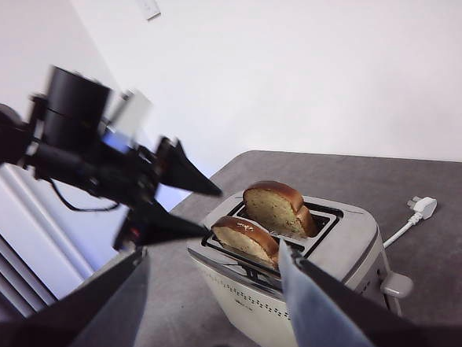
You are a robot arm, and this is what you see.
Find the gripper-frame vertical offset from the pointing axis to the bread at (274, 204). 11.7 centimetres down
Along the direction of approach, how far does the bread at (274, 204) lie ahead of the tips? 31.2 centimetres
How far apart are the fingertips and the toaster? 28.5 centimetres
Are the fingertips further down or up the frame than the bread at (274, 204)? down
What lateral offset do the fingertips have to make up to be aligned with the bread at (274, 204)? 7.7 centimetres to the right
